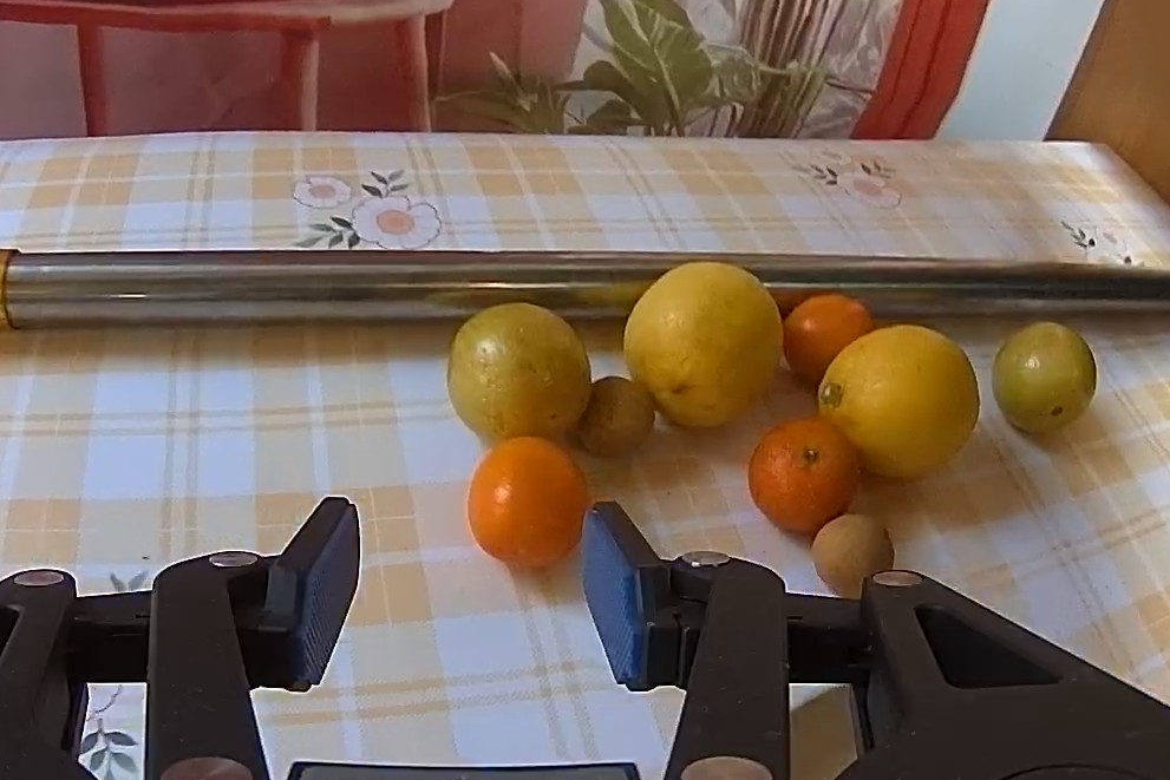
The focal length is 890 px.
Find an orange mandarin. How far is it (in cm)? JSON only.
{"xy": [527, 502], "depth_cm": 24.6}
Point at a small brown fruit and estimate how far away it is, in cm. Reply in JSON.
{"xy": [851, 555], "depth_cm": 25.0}
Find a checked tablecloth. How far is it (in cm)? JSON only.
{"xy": [11, 458], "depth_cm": 26.4}
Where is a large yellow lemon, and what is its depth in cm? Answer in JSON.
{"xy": [899, 401], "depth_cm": 26.9}
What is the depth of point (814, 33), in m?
0.707
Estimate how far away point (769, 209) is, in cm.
42.7
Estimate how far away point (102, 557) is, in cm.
24.4
